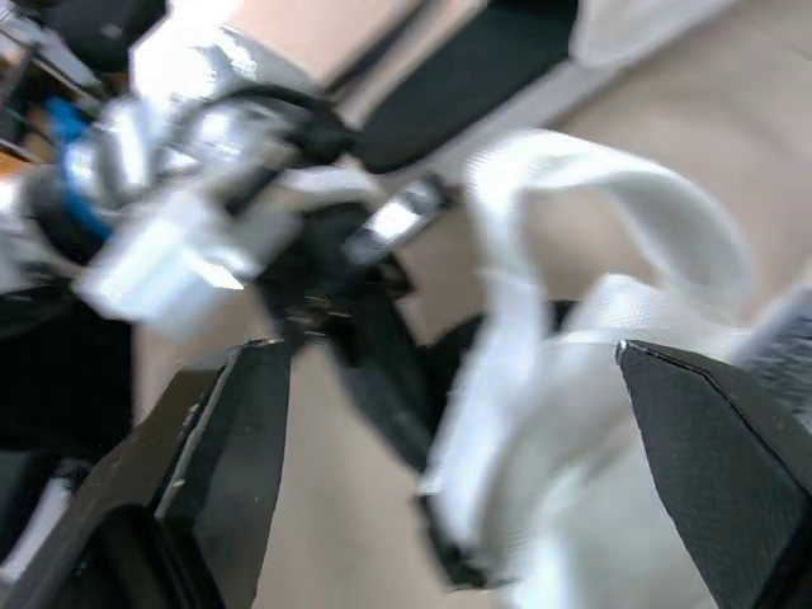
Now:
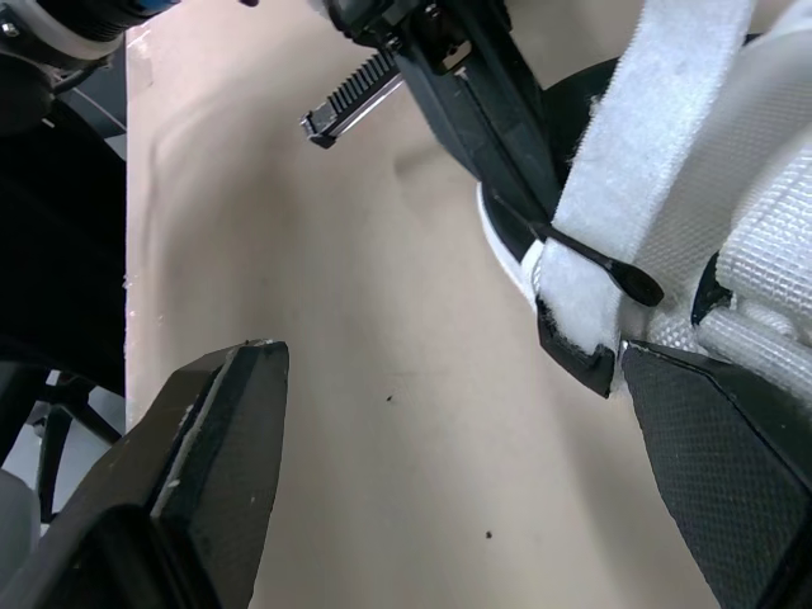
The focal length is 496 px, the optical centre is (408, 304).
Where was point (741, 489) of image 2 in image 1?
on the gripper
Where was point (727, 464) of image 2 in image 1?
on the gripper
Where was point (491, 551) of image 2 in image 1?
out of view
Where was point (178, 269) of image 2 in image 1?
hidden
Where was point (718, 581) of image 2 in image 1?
on the gripper
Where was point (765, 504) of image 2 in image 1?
on the gripper
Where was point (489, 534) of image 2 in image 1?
out of view
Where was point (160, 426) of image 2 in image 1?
on the gripper
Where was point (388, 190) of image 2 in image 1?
hidden
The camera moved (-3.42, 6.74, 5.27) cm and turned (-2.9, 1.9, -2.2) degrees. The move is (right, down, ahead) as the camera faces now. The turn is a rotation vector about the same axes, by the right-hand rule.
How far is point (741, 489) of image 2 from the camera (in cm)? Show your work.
Match in image 1: it moves with the camera, so can't triangulate
Depth by eye ≈ 6.5 cm
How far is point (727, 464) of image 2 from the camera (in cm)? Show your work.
Match in image 1: it moves with the camera, so can't triangulate
Depth by eye ≈ 6.7 cm
